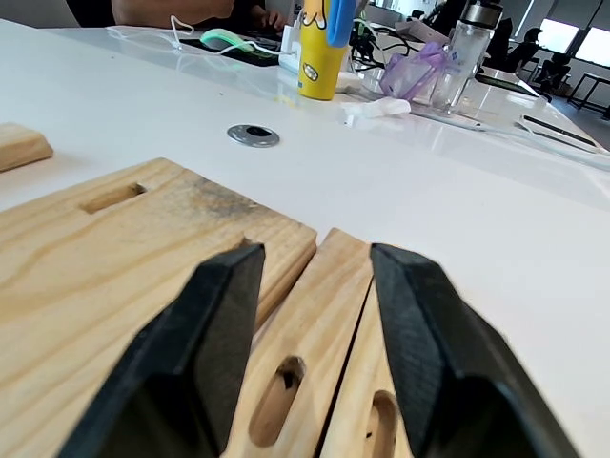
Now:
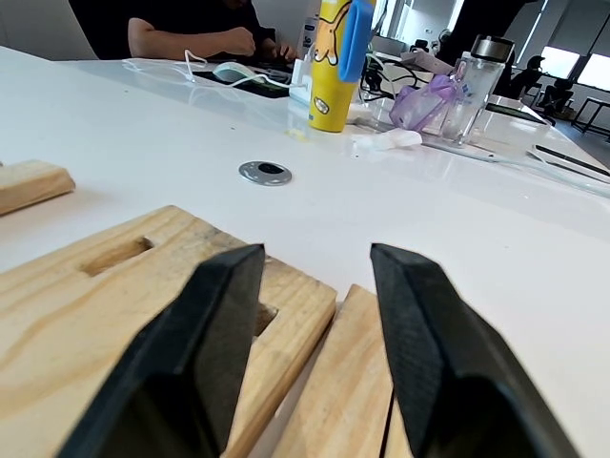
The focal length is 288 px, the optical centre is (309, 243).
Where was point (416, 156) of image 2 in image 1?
[406, 125]
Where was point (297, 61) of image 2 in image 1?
[286, 27]
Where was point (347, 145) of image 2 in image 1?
[336, 113]
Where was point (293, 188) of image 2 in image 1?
[280, 149]
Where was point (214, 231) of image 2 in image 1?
[203, 180]
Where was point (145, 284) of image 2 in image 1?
[140, 221]
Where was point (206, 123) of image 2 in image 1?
[194, 89]
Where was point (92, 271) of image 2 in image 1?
[91, 210]
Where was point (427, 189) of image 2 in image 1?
[412, 153]
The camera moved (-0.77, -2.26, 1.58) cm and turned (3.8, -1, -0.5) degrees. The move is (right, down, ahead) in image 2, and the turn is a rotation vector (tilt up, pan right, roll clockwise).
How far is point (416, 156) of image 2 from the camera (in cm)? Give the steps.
Same point in image 1: (406, 125)
Lens distortion: small
With the camera's turn undone = (406, 125) rotated by (-3.8, 1, 0.5) degrees = (410, 147)
Disparity in y = 147 - 156 = -9 px, too small to triangulate
Depth ≈ 49.1 cm
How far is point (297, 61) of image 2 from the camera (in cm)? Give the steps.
Same point in image 1: (286, 27)
Lens distortion: small
With the camera's turn undone = (286, 27) rotated by (-3.8, 1, 0.5) degrees = (294, 56)
Disparity in y = 56 - 61 = -5 px, too small to triangulate
Depth ≈ 67.2 cm
